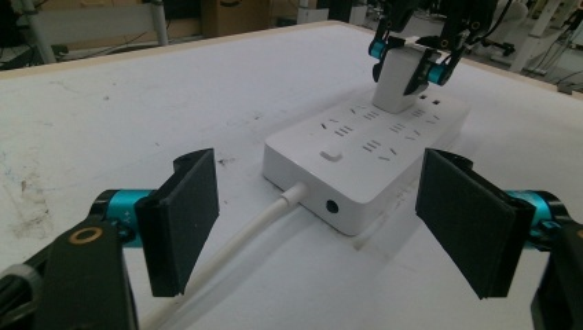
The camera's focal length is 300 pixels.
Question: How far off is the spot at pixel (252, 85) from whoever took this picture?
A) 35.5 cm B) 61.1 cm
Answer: A)

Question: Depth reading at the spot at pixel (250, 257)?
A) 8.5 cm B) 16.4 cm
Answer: B)

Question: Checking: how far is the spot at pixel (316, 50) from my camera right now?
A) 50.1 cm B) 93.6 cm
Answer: A)

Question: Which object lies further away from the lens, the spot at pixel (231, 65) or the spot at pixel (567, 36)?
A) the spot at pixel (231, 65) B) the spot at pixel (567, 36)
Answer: B)

